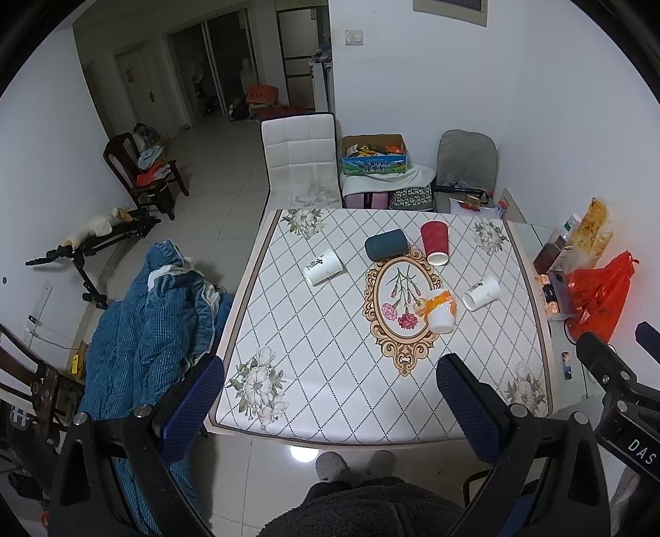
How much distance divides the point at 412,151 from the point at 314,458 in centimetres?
170.5

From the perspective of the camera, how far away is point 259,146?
9.239ft

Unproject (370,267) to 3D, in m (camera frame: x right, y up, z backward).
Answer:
(0.112, 0.004, -0.710)

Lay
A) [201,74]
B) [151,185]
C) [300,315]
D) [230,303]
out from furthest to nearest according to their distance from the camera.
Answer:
1. [201,74]
2. [151,185]
3. [230,303]
4. [300,315]

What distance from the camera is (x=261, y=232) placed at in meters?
0.820

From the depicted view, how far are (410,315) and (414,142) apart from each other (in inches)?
45.33

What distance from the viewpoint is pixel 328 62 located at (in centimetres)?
205.5

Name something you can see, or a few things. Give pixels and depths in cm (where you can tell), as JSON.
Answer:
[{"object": "wooden chair", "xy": [18, 373]}, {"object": "white cups", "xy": [322, 267], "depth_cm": 65.0}]

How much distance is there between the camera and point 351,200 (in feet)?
4.485

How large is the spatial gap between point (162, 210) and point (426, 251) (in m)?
2.383

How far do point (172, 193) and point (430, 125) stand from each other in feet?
8.331

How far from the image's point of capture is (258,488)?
0.844 metres

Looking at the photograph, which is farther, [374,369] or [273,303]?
[273,303]

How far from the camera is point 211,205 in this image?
214.0cm

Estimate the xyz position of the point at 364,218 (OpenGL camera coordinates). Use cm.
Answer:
(11.1, 16.3, -83.2)

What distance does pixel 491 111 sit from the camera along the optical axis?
1.054 metres

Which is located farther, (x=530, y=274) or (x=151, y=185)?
(x=151, y=185)

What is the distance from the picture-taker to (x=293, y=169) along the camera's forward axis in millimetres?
1396
